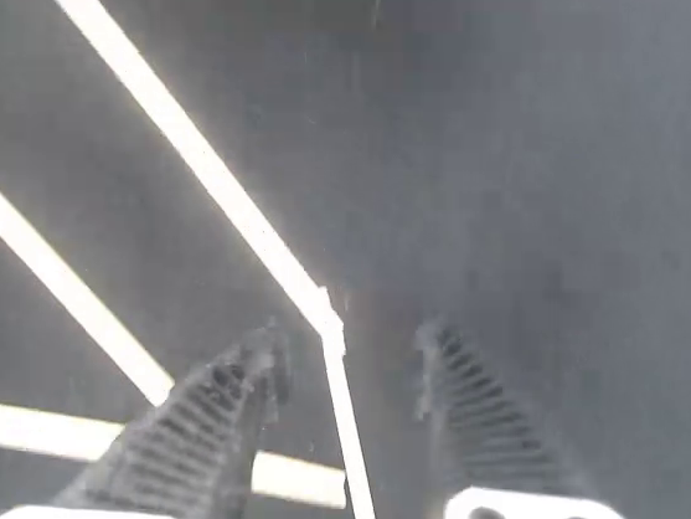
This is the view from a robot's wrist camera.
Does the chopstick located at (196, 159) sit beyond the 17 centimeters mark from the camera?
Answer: Yes.
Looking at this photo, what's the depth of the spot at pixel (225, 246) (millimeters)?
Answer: Around 213 millimeters.
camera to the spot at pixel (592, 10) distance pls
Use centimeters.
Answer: Around 25.8 centimeters.
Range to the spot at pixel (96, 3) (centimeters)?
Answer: Around 20.8 centimeters.
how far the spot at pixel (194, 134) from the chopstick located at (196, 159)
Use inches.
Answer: Around 0.4 inches.
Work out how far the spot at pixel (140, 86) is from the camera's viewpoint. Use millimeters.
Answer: Around 210 millimeters.
